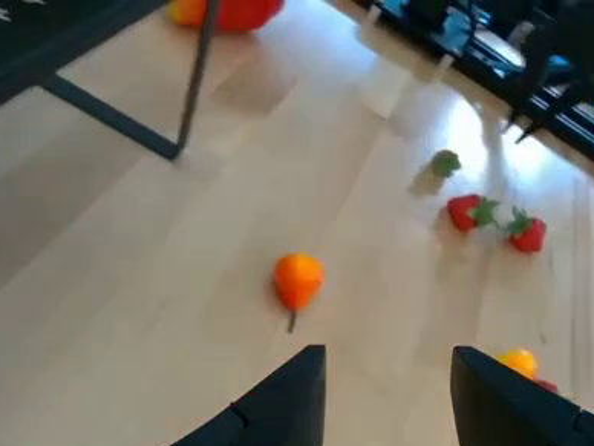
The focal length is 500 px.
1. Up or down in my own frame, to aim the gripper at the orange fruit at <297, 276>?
down
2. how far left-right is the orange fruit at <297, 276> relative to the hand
3.9cm left
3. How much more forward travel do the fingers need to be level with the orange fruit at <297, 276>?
20.3cm
